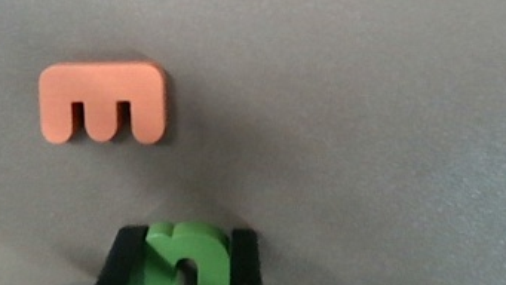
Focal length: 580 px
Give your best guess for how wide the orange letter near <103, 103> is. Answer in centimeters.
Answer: 2.0 centimeters
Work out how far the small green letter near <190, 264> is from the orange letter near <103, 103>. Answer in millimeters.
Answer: 51 millimeters
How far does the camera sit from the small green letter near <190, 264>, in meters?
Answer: 0.157 meters
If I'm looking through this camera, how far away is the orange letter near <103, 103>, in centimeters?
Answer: 14.6 centimeters
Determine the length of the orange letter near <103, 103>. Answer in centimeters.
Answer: 3.3 centimeters
